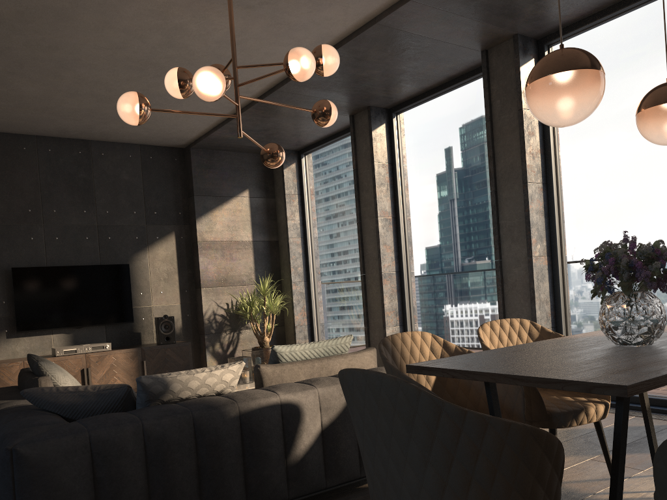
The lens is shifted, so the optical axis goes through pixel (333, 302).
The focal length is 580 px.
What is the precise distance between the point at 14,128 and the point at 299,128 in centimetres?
314

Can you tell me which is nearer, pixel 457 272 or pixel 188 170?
pixel 457 272

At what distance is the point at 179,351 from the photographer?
6.90m

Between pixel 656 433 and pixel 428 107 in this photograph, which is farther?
pixel 428 107

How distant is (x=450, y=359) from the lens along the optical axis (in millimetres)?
2039

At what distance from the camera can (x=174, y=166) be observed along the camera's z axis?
7462 millimetres

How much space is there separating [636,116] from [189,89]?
2.58m

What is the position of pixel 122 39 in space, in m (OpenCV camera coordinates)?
(-1.59, -1.99, 4.35)

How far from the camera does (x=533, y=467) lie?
1.38 metres

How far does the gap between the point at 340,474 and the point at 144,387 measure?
3.40 feet

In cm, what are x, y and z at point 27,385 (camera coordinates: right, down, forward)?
(-171, 46, 321)

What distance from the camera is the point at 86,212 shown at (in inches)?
269

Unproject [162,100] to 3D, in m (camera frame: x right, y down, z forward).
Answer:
(-1.70, -2.01, 5.73)

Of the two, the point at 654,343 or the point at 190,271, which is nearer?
the point at 654,343

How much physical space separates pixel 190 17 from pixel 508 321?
308 cm

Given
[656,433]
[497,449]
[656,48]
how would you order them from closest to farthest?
[497,449]
[656,433]
[656,48]

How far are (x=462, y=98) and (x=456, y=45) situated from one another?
0.79 meters

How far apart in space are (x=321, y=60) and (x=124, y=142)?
4351 millimetres

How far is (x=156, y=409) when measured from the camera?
7.96 ft

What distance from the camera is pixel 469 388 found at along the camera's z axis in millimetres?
2527

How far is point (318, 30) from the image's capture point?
4.45 metres

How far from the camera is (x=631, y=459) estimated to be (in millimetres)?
3157

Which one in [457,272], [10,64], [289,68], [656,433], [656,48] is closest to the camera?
[289,68]
